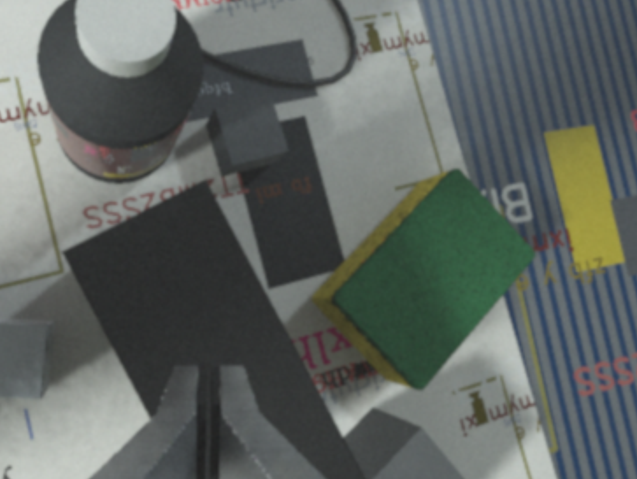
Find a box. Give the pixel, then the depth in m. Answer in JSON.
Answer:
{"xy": [206, 316], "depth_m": 0.201}

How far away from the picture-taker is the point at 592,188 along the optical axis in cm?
38.7

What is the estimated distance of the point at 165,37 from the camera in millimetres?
178

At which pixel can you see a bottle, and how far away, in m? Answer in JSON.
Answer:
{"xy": [120, 76], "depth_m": 0.185}

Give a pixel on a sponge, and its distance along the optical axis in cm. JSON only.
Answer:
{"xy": [425, 279], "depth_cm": 30.2}

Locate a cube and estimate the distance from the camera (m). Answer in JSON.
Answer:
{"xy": [246, 135], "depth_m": 0.284}

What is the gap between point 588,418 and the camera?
0.371 metres

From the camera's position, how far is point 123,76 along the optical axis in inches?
7.29

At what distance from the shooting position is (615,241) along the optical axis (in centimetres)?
38.9

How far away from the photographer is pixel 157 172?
29.6 cm
